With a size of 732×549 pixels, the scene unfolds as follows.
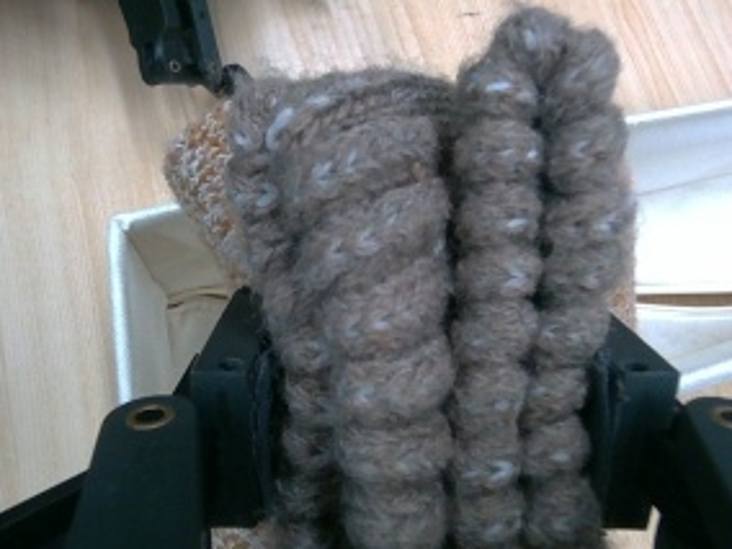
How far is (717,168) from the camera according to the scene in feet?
1.06

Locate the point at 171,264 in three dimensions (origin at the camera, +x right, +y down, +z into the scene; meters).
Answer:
(-0.079, -0.004, 0.225)

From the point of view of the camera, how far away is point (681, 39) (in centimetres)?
38.0

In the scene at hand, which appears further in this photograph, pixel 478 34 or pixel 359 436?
pixel 478 34

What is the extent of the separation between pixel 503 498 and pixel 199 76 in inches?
9.60

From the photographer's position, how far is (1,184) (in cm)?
27.5

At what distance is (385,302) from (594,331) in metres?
0.03

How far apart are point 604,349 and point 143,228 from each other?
15.4 centimetres

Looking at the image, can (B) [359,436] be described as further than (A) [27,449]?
No

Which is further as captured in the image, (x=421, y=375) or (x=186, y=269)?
(x=186, y=269)

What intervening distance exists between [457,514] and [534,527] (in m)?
0.01

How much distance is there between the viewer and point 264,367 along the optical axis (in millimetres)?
76

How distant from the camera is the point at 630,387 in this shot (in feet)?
0.23

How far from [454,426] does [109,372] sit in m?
0.23

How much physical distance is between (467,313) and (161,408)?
4.1cm

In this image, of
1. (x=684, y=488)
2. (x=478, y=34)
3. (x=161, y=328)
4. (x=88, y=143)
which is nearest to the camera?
(x=684, y=488)

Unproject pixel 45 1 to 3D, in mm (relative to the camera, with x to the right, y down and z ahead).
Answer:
(-178, -152, 308)

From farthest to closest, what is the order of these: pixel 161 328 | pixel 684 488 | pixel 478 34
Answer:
pixel 478 34
pixel 161 328
pixel 684 488

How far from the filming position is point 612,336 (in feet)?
0.27

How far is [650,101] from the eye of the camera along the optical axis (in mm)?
360

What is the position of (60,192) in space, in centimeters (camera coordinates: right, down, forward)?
(-15.4, -4.1, 27.9)

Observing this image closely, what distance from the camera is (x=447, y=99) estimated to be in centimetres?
7.8

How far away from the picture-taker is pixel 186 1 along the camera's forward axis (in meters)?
0.25
